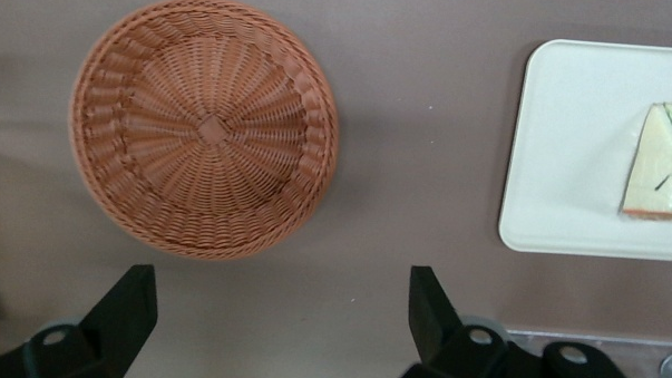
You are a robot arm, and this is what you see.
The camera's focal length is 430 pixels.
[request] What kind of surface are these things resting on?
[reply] A plain grey surface
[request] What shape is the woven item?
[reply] Round
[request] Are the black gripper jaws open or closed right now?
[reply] Open
[request] does the gripper need to shift left to line up with the basket seen at (210,129)
[reply] Yes
[request] How far is the basket seen at (210,129) in front of your fingers, counting only the gripper's forward direction? Answer in cm. Roughly is fine.
[reply] 35 cm
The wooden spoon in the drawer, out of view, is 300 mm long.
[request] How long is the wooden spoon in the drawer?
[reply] 300 mm
